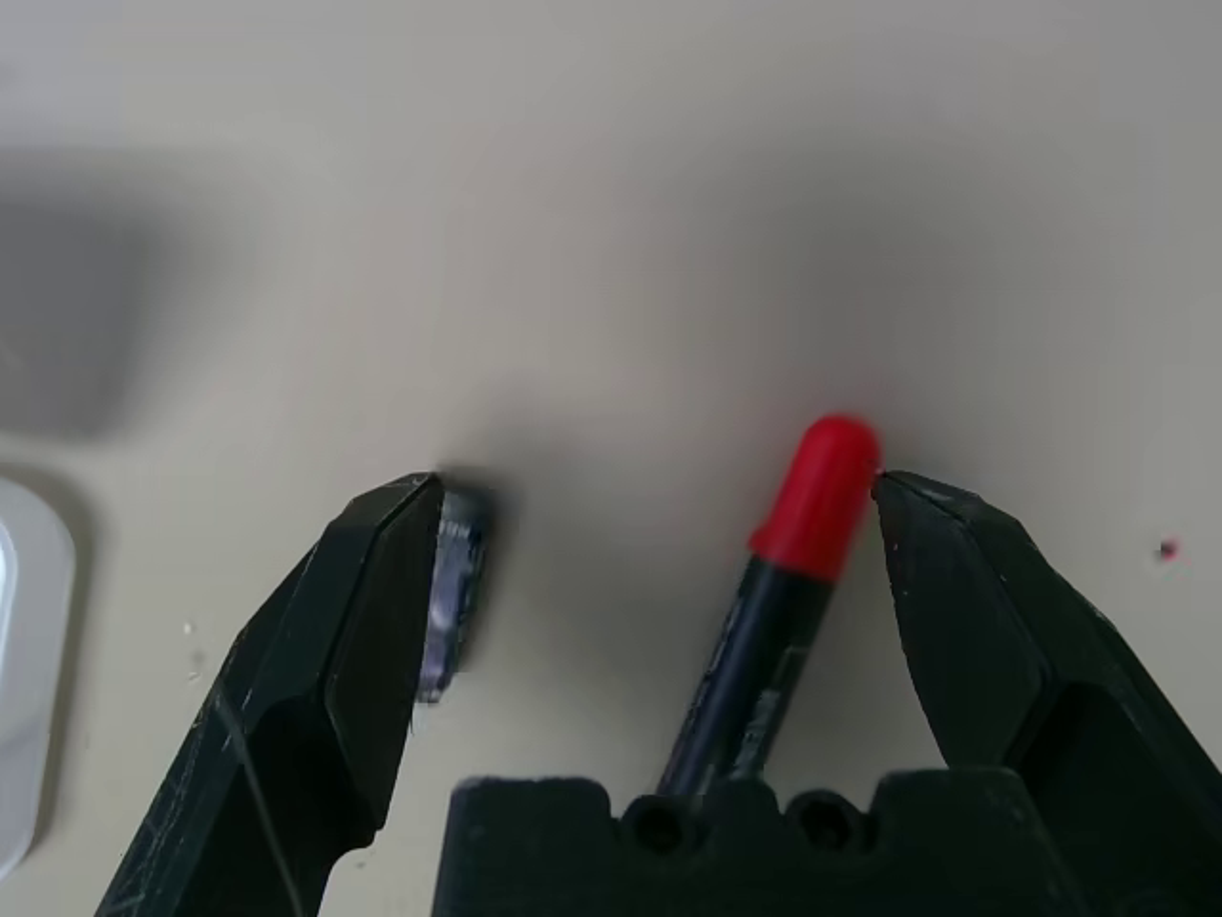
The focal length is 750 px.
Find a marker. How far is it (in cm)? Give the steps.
Position in the image: (799, 545)
Edges: (737, 598), (815, 629)
Size in the image = sqrt((815 - 737)^2 + (629 - 598)^2) = 84 px
Actual size ≈ 1.6 cm
Distance from the camera = focal length * actual size / size in the image = 750 * 1.6 / 84 = 14.3 cm
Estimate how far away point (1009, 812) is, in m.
0.061
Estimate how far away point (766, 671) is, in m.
0.148
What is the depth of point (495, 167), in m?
0.155
